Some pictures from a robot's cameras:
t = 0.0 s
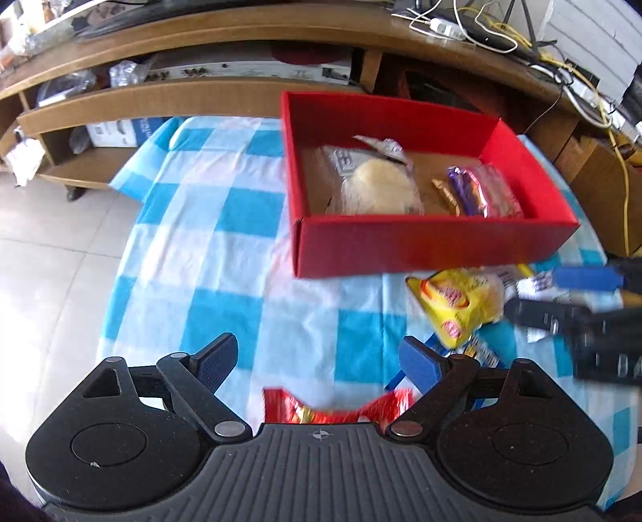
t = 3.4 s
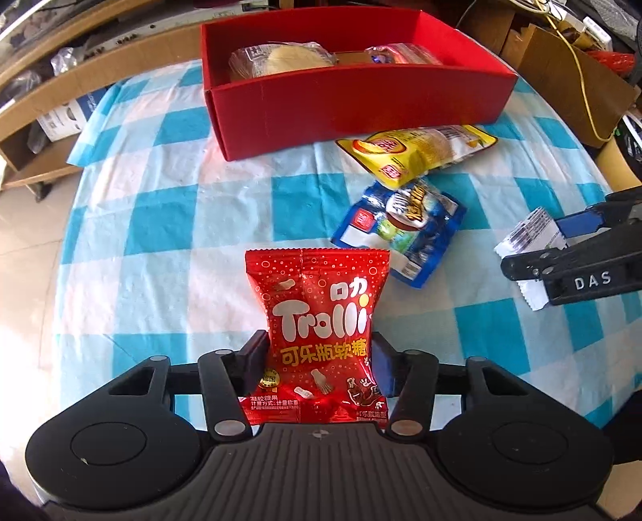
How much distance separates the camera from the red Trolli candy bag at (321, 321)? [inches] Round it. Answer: 6
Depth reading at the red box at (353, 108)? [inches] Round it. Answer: 8
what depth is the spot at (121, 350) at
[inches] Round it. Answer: 6
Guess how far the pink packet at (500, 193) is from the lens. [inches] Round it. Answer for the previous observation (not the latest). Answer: 10
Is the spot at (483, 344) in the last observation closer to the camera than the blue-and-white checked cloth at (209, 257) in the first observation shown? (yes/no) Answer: yes
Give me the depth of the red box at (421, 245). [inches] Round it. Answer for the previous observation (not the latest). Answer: 8
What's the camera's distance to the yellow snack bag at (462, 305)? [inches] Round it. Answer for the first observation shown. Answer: 8
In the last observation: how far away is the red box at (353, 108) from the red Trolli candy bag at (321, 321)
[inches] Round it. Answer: 6
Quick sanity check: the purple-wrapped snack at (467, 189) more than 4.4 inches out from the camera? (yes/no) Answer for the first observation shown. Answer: yes
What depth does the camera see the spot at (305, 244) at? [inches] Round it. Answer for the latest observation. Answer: 7
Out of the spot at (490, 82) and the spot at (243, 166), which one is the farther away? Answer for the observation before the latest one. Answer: spot at (490, 82)
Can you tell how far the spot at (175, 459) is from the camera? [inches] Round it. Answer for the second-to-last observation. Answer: 2
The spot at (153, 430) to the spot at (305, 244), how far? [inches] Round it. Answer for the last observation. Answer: 6
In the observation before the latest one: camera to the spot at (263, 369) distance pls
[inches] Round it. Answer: 8
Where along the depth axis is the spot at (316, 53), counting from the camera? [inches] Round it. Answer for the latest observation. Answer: 8
